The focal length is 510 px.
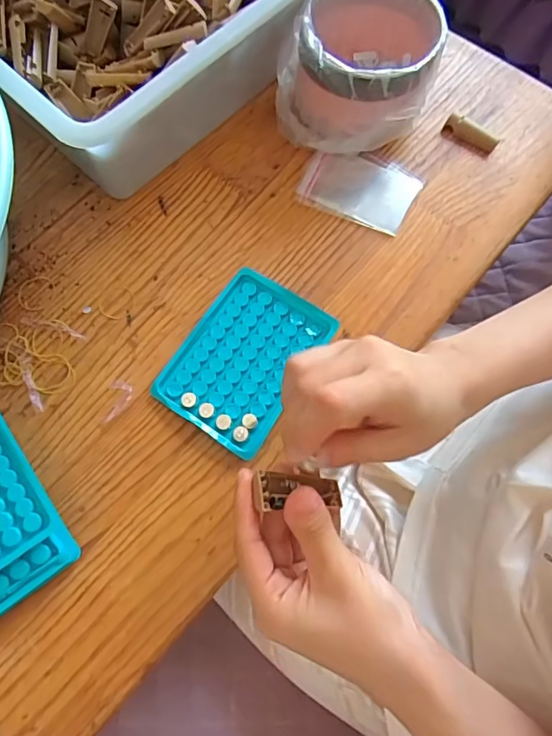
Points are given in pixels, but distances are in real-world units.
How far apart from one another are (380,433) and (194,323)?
0.20 metres

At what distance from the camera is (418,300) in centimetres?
43.9

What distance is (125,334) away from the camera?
40.9 centimetres

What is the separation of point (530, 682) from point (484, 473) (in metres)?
0.12

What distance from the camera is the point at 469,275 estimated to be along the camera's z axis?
1.475ft

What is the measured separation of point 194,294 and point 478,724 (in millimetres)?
325

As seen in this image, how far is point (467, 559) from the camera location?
344 millimetres

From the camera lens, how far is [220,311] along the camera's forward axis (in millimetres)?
417

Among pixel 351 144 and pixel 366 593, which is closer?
pixel 366 593

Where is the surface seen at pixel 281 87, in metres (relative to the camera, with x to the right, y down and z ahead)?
(0.003, -0.257, 0.460)

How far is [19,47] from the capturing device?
0.37 metres

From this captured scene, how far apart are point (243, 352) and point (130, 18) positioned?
292 millimetres

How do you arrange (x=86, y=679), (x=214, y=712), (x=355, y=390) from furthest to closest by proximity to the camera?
(x=214, y=712), (x=86, y=679), (x=355, y=390)

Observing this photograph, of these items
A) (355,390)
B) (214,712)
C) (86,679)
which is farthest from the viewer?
(214,712)

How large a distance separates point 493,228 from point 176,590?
1.275 ft

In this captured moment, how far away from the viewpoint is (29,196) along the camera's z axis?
1.428 feet

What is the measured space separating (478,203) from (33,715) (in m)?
0.52

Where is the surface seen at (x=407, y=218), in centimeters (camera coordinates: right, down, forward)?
(11.2, -13.3, 46.2)

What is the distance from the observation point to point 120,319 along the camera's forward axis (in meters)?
0.41

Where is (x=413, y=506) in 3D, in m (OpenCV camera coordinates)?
(0.096, 0.098, 0.389)

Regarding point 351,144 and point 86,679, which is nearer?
point 86,679

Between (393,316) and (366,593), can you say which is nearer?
(366,593)

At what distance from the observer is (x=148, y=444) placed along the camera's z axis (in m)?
0.38
